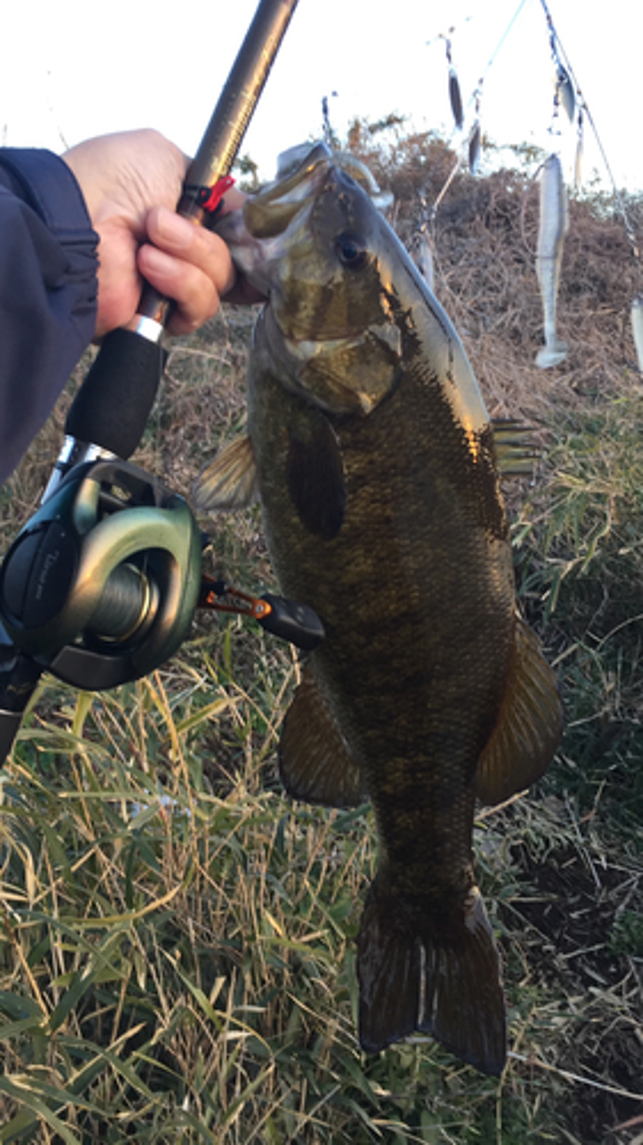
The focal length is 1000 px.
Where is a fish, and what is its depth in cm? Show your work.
Position in the image: (387, 587)
Edge pixels: (319, 147), (477, 1068)
Span in the image = √((477 − 319)² + (1068 − 147)²) = 934 px
Real span ≈ 41.0 cm
Distance from the camera = focal length × real span / span in the image = 1000 × 41.0 / 934 = 43.9 cm
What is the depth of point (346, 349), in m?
0.432
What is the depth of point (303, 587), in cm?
44.0
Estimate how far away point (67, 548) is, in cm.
34.5
